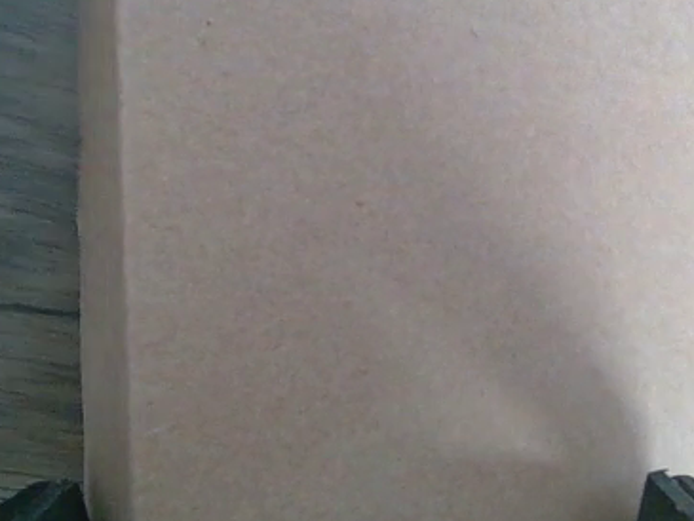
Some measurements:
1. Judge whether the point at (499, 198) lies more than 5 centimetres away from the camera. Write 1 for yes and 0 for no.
1
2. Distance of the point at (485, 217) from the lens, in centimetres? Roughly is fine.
10 centimetres.
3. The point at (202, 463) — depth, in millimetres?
90 millimetres.
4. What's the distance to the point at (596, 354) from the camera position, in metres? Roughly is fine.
0.10 metres.
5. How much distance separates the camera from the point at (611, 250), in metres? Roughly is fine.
0.10 metres.
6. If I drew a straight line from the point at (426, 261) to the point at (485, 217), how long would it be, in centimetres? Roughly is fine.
1 centimetre.
